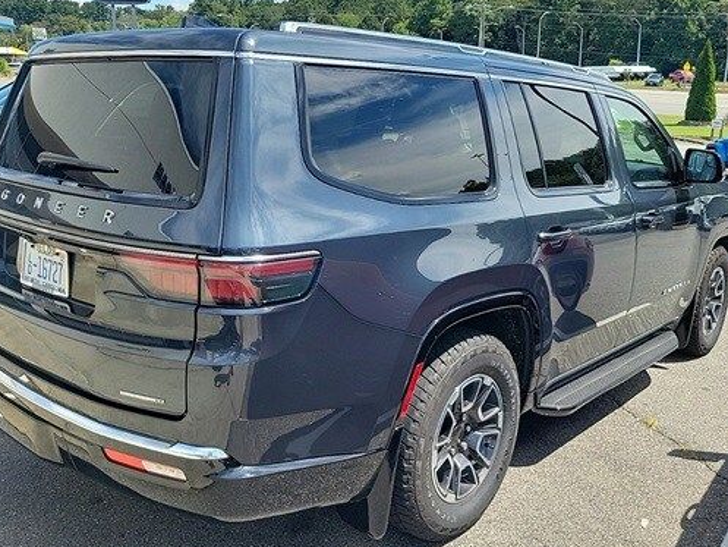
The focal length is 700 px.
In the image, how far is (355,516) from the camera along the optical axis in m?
2.68

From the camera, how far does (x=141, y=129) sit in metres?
2.31

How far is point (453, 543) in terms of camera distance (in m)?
2.90

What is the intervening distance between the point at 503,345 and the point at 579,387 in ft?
2.41

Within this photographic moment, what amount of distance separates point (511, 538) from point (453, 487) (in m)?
0.34

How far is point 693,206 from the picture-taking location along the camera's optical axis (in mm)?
4399

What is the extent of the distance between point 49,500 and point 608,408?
3.09 m

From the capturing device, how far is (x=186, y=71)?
2241 mm

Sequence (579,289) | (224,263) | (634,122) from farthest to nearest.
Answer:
(634,122)
(579,289)
(224,263)

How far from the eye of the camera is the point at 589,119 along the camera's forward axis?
12.1ft

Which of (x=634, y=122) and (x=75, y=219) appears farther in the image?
(x=634, y=122)

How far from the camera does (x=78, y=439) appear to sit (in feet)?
7.78

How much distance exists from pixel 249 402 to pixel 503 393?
131 cm

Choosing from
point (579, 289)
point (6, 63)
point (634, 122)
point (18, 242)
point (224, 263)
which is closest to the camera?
point (224, 263)

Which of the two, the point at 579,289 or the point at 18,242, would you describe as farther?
the point at 579,289

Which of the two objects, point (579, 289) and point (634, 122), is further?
point (634, 122)

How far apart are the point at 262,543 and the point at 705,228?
11.3ft

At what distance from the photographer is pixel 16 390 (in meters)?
2.59

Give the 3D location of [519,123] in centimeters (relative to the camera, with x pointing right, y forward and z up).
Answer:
(70, 312, 67)

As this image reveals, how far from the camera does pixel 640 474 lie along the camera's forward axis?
136 inches

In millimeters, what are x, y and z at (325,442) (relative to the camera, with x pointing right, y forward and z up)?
(-124, 2303, -551)

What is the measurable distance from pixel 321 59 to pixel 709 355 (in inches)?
164

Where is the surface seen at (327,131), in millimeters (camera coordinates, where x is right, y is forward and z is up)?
(-122, 2326, 476)
